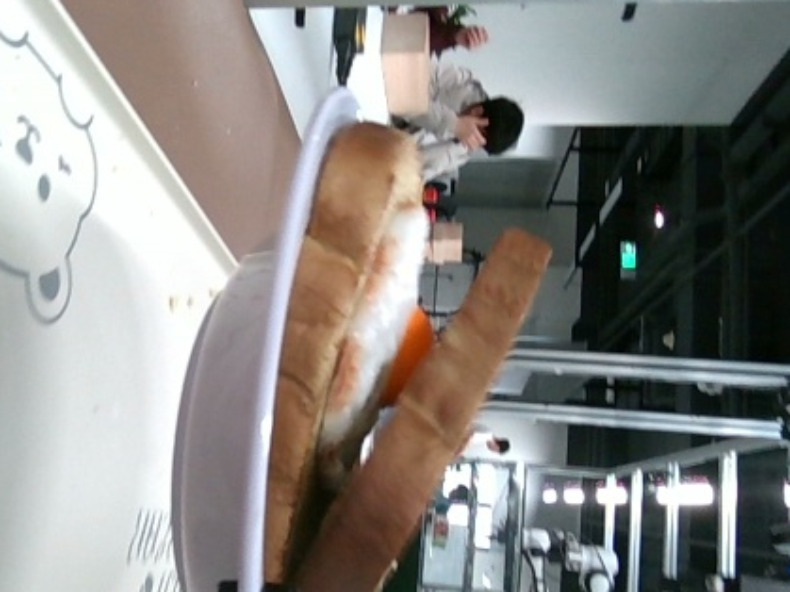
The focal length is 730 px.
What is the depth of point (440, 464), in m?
0.17
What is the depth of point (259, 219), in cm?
62.7
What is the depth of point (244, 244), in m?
0.59
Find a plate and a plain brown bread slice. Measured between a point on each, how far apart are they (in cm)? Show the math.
Plate: pixel (223, 440), depth ≈ 15.2 cm
Plain brown bread slice: pixel (374, 517), depth ≈ 16.7 cm
Difference across the image ≈ 3.8 cm
Depth difference = 16.7 - 15.2 = 1.5 cm
Total distance = √(difference across the image² + depth difference²) = √(3.8² + 1.5²) = 4.1 cm
